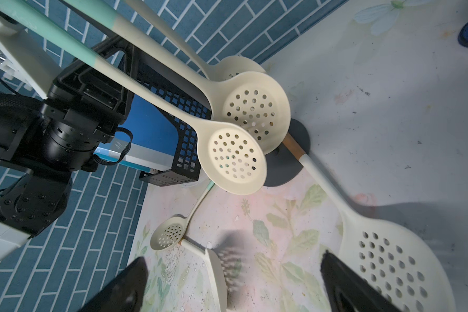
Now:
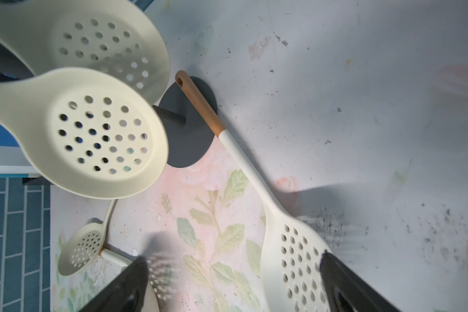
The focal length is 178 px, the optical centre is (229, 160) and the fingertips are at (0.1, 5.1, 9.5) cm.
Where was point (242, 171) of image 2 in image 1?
[320, 186]
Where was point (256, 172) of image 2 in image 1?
[334, 187]
